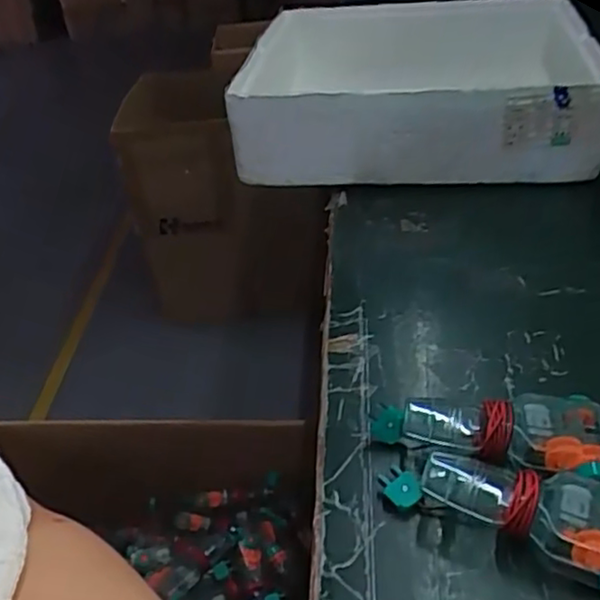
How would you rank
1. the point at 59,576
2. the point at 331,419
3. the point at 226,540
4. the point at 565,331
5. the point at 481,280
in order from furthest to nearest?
the point at 226,540
the point at 481,280
the point at 565,331
the point at 331,419
the point at 59,576

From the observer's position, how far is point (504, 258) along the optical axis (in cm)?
56.9

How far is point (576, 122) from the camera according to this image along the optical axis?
0.624m

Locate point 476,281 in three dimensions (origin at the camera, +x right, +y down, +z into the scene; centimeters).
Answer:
(14.7, -1.6, 54.5)

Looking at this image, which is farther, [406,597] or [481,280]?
[481,280]

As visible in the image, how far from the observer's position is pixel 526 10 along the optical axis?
88.5 cm

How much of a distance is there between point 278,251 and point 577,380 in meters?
1.231

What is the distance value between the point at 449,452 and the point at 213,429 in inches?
22.76

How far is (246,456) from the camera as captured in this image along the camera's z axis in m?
0.939

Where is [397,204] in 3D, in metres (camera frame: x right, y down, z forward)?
(0.098, -0.096, 0.661)

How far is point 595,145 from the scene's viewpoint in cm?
63.7

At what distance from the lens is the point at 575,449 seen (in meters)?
0.374

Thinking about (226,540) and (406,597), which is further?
(226,540)

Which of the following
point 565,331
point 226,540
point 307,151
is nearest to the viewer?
point 565,331

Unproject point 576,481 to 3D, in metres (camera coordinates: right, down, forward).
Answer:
(0.152, 0.099, 0.355)

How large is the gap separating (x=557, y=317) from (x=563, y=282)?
43 mm

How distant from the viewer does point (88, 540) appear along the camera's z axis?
31.1cm

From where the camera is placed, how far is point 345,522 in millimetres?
381

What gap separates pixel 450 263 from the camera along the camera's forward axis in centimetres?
56.6

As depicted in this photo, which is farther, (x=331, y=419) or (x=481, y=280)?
(x=481, y=280)

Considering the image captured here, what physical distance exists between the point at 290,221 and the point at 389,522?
1.169 m

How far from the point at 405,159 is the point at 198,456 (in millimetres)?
527
